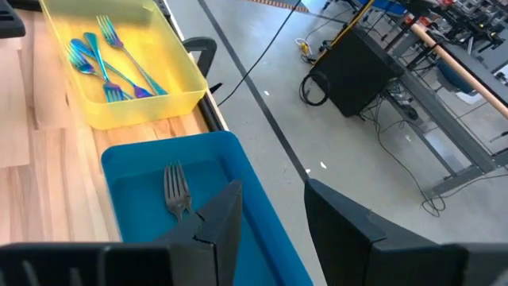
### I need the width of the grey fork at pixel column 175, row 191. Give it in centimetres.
3.4 centimetres

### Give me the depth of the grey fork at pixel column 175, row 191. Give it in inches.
14.4 inches

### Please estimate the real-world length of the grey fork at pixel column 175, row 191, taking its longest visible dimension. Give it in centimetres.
7.4 centimetres

